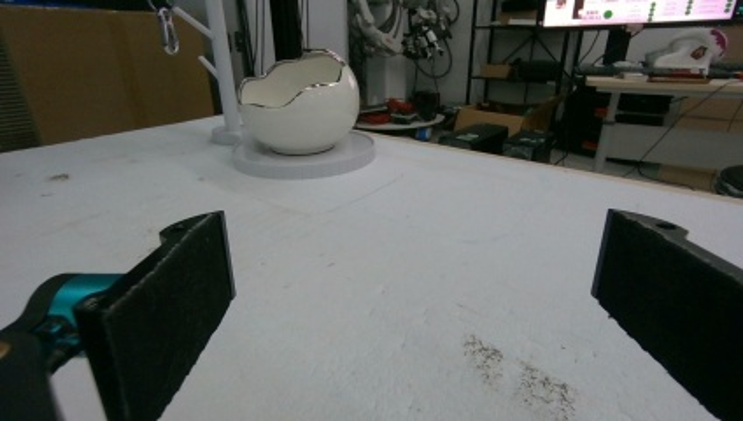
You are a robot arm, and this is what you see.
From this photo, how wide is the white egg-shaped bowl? roughly 12 cm
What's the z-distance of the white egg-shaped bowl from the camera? roughly 37 cm
